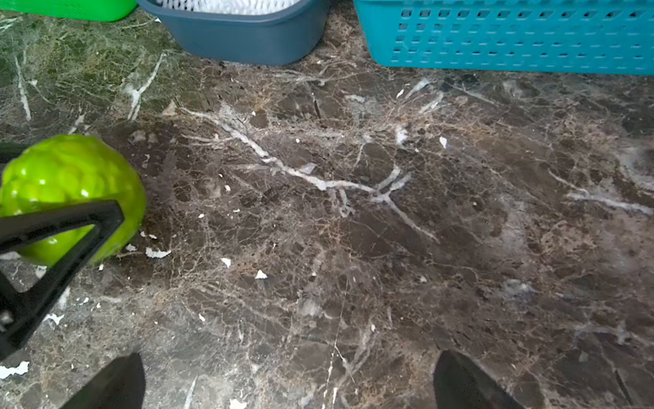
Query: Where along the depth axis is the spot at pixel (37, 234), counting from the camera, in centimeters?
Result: Approximately 14.2 cm.
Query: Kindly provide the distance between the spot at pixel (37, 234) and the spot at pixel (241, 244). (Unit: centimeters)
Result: Approximately 12.9 cm.
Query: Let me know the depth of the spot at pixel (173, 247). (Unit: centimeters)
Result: Approximately 25.0 cm.
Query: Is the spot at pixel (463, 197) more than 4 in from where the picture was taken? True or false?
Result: True.
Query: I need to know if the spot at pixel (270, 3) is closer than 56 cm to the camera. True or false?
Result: True.
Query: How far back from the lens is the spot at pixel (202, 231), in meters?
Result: Approximately 0.253 m.
